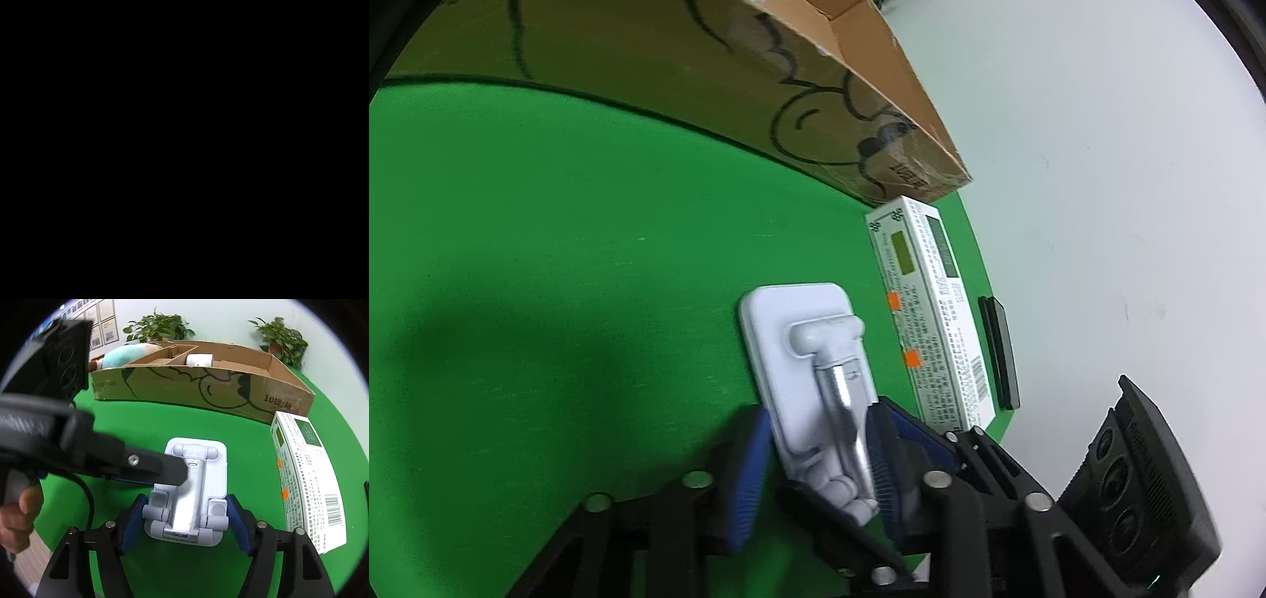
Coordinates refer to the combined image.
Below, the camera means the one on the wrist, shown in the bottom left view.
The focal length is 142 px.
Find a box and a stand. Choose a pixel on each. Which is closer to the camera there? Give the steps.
Box: pixel (207, 386), depth ≈ 18.6 cm
Stand: pixel (196, 490), depth ≈ 11.1 cm
Compare the depths: 11.1 < 18.6
Closer to the camera: stand
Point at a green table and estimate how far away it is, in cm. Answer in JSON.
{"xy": [143, 428], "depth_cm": 19.3}
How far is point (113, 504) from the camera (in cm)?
12.5
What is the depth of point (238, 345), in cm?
36.3
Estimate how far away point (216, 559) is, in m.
0.09
